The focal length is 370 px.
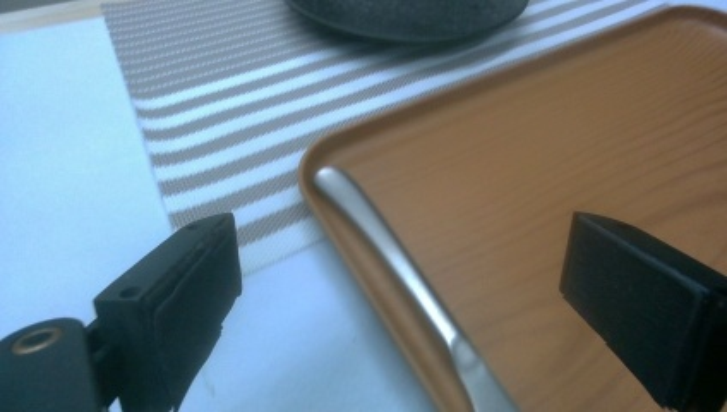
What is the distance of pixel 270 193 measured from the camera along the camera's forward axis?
19.5 cm

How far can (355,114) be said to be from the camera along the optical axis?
0.235 m

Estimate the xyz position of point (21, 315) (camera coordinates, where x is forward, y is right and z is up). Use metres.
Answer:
(0.152, -0.140, -0.044)

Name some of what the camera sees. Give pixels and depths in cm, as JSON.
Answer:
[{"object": "utensil", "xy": [386, 253], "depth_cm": 16.9}]

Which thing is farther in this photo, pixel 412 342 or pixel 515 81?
pixel 515 81

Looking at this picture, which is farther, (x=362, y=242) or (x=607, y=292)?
(x=362, y=242)

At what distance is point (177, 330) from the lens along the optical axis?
0.064 m

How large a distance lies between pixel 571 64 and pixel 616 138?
3.02 inches

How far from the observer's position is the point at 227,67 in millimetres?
261

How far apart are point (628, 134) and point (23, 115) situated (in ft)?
1.209

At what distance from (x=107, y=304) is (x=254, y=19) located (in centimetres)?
30.4

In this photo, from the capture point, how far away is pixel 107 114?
0.228 metres

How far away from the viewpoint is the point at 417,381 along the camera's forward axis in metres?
0.143

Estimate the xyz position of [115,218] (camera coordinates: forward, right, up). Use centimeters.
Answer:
(18.2, -12.2, -0.6)

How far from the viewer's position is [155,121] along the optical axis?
8.85 inches

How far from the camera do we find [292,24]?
0.986 feet

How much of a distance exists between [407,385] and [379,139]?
0.423ft

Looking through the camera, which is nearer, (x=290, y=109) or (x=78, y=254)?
(x=78, y=254)
